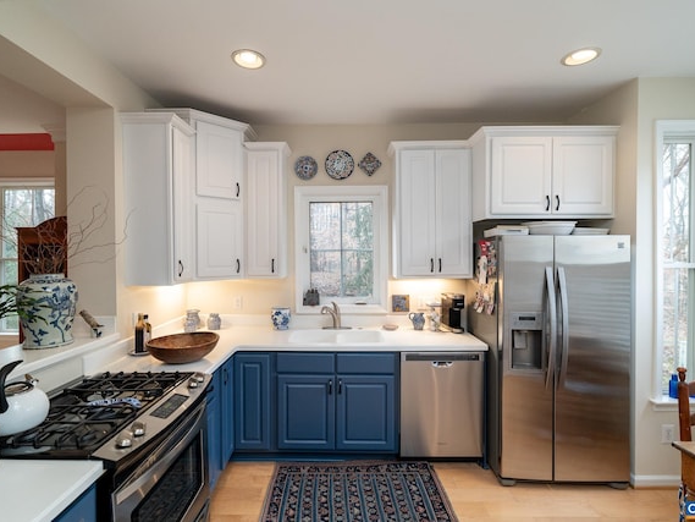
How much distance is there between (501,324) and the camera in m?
2.33

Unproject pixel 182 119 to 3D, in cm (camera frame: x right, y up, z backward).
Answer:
(-118, 101, -244)

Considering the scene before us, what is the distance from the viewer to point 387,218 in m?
3.08

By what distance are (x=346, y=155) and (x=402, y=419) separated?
217cm

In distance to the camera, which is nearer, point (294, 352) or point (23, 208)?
point (294, 352)

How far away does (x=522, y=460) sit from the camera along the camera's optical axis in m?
2.32

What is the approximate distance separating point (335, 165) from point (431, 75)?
1094mm

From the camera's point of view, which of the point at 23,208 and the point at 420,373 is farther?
the point at 23,208

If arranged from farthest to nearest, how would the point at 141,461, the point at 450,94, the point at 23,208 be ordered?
the point at 23,208
the point at 450,94
the point at 141,461

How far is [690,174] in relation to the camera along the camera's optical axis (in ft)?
8.06

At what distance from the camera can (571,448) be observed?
7.57ft

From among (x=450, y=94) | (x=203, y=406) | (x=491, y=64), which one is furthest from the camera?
(x=450, y=94)

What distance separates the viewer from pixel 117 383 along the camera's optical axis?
1748mm

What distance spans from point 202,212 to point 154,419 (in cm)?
154

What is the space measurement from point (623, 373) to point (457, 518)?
1408 mm

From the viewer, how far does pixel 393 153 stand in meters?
2.89

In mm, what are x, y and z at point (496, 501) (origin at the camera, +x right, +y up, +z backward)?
(921, -1492, -2188)

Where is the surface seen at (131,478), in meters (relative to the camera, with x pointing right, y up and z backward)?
(-0.74, -0.75, -1.17)

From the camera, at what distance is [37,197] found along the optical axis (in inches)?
145

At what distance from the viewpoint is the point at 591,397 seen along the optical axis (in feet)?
7.54

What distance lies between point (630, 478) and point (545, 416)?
75cm

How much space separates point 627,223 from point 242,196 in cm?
280
